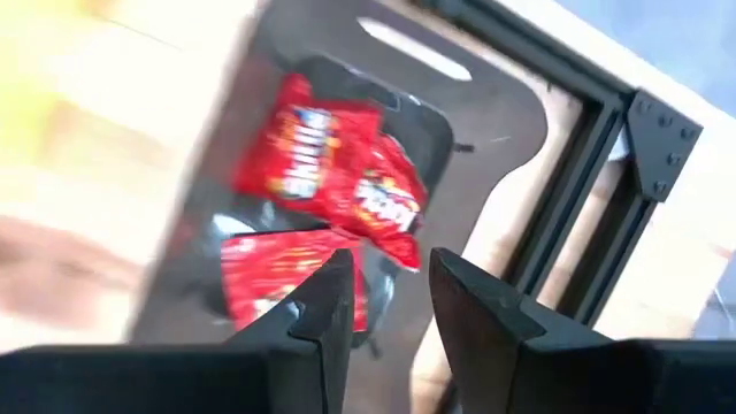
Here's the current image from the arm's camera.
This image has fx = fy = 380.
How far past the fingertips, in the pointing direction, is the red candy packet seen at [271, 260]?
Approx. 11.0 cm.
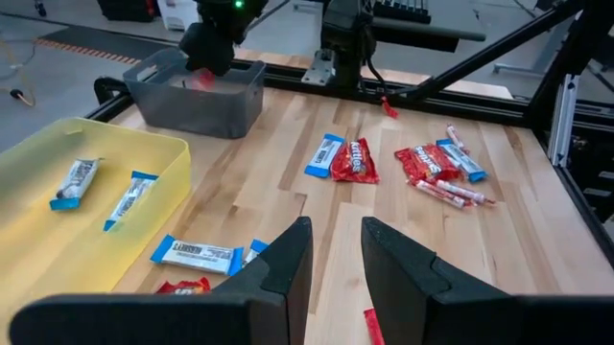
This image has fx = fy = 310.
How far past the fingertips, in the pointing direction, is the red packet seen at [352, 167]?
Approx. 32.2 cm.
